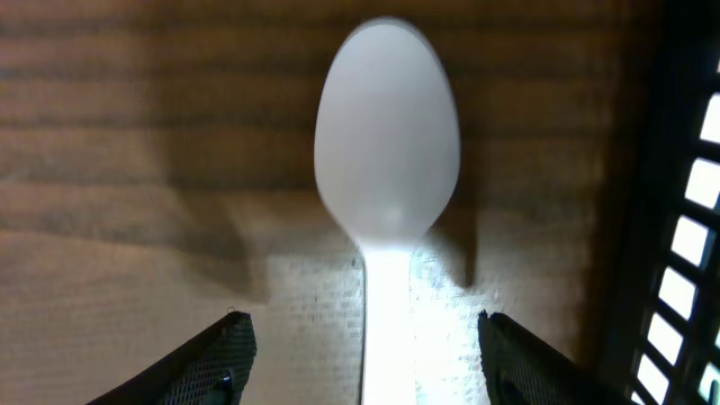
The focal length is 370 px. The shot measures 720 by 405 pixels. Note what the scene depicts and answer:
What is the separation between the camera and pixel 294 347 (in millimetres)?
111

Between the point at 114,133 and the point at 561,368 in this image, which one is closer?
the point at 561,368

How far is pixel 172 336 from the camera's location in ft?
0.36

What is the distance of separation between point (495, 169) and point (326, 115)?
0.04 meters

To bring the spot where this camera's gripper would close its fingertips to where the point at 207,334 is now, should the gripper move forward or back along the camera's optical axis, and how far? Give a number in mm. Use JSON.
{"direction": "back", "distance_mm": 17}

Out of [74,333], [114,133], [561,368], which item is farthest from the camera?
[74,333]

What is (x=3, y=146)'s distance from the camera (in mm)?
88

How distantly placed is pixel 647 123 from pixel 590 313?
5.6cm

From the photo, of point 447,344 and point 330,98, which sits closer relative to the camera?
point 330,98

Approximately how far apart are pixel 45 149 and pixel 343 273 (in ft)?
0.27

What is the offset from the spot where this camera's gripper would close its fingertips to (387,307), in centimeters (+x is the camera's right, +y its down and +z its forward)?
(0.8, -0.4, 0.9)

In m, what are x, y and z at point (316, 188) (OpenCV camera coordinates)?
(-0.012, -0.004, 0.093)

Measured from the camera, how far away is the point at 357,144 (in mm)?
82

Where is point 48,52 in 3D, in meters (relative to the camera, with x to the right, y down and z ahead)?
(-0.070, -0.034, 0.081)

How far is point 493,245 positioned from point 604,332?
0.05m

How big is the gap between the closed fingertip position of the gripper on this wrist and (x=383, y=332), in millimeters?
15

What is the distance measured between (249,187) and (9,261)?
0.07 m

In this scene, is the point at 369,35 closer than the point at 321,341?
Yes

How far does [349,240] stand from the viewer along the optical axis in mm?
98

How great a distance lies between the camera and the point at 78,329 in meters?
0.11

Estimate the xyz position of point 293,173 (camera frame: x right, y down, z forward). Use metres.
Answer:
(-0.017, -0.007, 0.092)

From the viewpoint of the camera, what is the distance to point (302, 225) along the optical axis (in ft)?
0.32

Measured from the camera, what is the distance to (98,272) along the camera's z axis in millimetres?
101

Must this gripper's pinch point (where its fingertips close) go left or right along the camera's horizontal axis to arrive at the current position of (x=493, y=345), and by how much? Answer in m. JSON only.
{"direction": "right", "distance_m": 0.031}

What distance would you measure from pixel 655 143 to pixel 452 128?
0.05 metres

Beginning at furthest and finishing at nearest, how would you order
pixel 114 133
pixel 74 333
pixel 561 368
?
pixel 74 333 > pixel 114 133 > pixel 561 368

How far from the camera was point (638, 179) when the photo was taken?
0.306 ft
